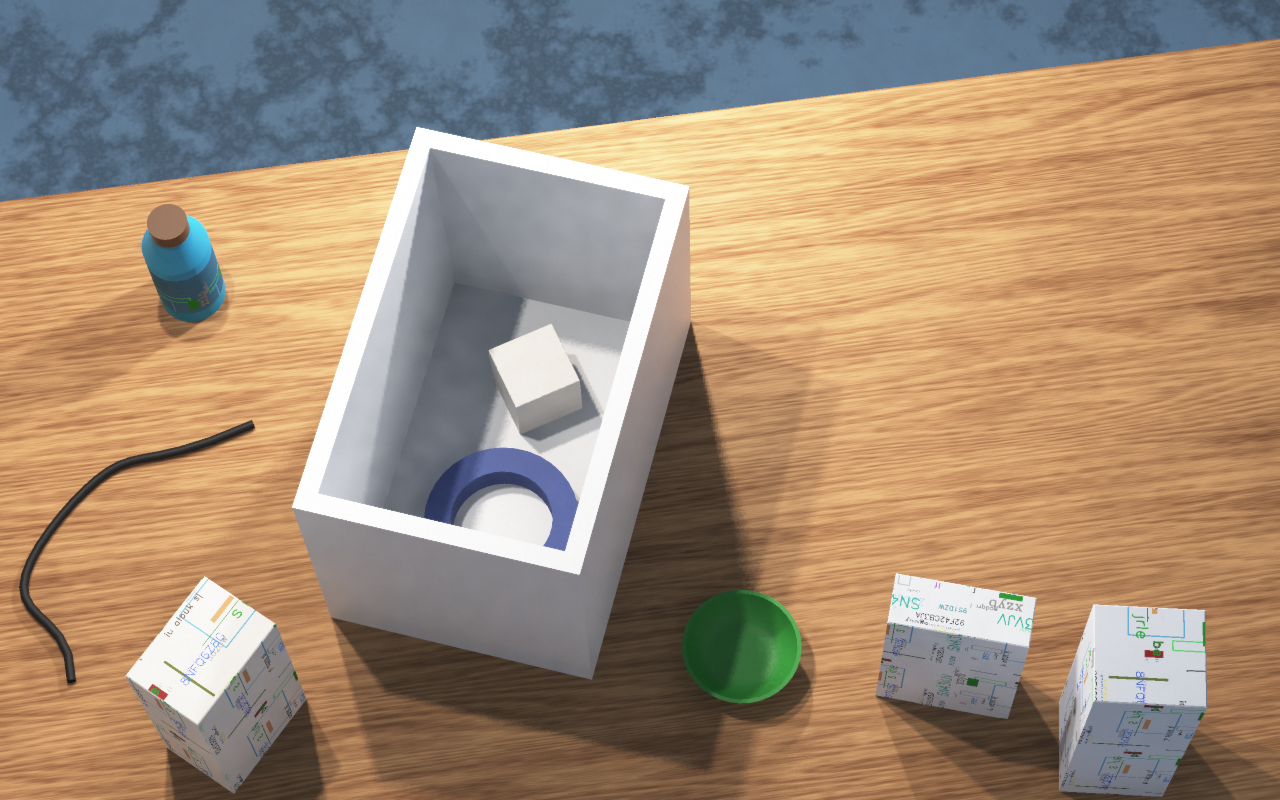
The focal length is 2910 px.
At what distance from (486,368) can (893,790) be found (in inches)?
17.71

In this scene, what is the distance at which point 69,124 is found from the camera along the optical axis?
3.23 m

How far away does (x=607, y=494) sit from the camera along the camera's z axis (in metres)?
1.98

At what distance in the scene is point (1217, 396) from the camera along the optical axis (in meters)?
2.21

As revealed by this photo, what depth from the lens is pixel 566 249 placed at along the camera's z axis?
2161mm

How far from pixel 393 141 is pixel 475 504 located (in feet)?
3.59

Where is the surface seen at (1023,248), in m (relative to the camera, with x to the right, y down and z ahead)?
(0.299, -0.118, 2.270)

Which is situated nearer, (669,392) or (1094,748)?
(1094,748)

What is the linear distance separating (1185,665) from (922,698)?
254mm

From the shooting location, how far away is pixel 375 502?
84.91 inches

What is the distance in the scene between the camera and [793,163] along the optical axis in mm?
2305

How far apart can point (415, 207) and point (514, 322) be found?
21.0 cm

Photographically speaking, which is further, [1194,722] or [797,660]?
[797,660]

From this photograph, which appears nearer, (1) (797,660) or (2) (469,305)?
(1) (797,660)

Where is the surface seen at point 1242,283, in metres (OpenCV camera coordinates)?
(0.466, -0.090, 2.253)

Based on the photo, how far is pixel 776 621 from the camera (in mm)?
2137

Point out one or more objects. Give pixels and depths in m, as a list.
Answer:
- bottle (182, 264): 2.180 m
- bowl (741, 646): 2.139 m

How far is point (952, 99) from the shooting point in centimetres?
232.5
